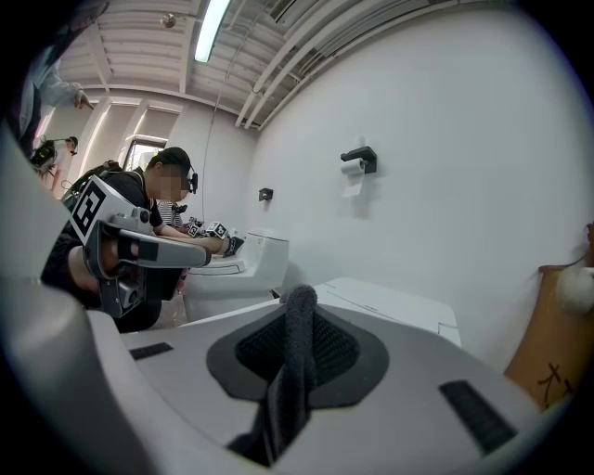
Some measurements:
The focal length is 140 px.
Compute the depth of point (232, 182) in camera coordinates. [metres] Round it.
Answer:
Roughly 2.21 metres.
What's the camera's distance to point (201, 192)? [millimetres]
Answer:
Roughly 1946 millimetres.
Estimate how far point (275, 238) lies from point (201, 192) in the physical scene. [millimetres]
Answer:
That's roughly 1952 millimetres.
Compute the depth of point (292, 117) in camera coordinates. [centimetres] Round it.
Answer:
140 centimetres, roughly.
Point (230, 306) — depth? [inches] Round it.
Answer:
Around 29 inches.
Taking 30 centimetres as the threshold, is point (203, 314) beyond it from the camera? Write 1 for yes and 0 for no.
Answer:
1
